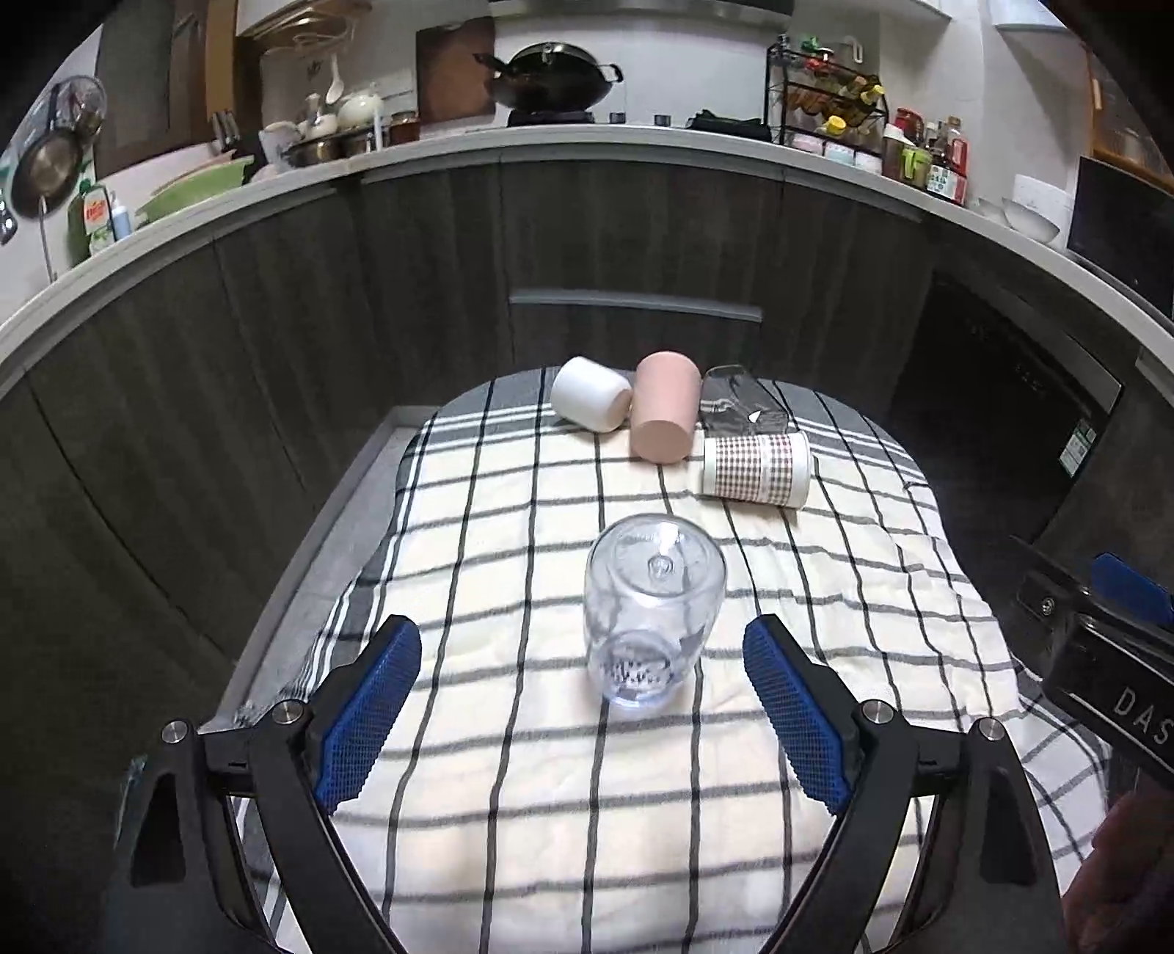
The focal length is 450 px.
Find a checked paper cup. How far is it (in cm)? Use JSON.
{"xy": [756, 470], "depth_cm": 36.4}
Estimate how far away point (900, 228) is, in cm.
68.0
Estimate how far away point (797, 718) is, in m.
0.08
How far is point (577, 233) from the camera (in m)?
0.85
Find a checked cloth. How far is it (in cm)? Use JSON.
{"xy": [558, 823], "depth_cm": 21.1}
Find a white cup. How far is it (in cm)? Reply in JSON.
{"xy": [591, 395], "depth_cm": 43.9}
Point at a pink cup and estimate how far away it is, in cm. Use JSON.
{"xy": [665, 408], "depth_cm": 41.0}
